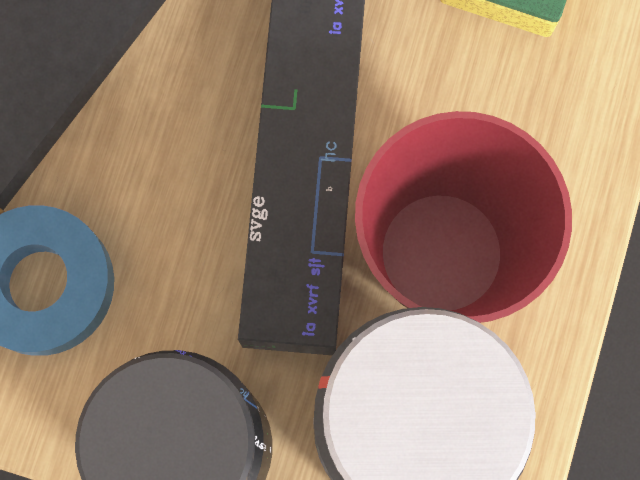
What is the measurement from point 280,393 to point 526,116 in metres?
0.185

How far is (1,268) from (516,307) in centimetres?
24.3

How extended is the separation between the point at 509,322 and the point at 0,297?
0.243 meters

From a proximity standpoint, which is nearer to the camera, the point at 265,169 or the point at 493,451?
the point at 493,451

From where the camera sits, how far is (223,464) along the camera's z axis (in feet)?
1.404

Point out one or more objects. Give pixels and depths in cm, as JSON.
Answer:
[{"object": "cup", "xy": [464, 216], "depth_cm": 57.0}, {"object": "jar", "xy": [424, 402], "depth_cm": 40.4}]

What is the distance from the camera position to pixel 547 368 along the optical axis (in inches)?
22.06

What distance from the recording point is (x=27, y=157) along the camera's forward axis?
56.1cm

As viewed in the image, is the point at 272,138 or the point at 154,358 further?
the point at 272,138

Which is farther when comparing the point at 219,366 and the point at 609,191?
the point at 609,191

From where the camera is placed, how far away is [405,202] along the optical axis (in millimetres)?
565

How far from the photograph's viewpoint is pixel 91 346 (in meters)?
0.561

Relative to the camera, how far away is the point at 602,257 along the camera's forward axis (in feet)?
1.873

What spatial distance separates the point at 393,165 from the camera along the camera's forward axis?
0.509 m

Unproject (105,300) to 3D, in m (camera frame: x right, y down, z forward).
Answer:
(-0.102, 0.029, 0.551)

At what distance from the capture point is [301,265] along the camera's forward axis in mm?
530

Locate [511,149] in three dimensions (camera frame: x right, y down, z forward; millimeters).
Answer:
(83, -39, 503)

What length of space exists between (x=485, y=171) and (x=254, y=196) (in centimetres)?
10.7
